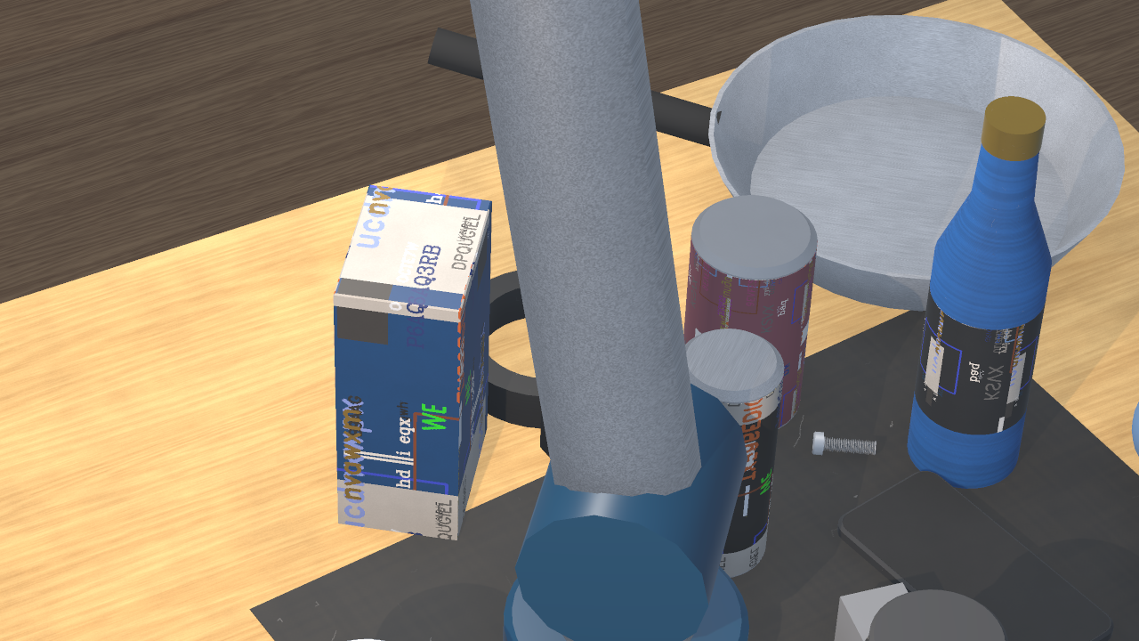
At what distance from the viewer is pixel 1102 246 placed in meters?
1.915

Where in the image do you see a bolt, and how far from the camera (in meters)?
(841,445), 1.773 meters

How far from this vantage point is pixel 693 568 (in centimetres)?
153.6

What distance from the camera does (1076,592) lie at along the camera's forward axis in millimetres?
1700

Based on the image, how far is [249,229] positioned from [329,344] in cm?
10.8

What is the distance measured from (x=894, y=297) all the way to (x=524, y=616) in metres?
0.335

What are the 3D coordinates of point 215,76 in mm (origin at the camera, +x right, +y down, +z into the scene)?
(-336, -232, 3147)

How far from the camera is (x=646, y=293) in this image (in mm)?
1470

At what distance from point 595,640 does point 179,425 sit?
0.313m

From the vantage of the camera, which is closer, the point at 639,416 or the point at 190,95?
the point at 639,416

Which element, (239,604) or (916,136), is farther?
(916,136)

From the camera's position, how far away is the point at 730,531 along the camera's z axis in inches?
66.20

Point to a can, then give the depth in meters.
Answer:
[755, 279], 1.706 meters

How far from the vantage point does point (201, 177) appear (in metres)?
3.036

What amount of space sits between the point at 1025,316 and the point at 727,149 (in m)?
0.289

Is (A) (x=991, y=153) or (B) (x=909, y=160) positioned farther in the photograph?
(B) (x=909, y=160)

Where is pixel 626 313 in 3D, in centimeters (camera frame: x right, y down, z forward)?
(2.5, -0.3, 146.9)

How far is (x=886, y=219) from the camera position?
1.919 m

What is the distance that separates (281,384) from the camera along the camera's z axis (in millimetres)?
1807
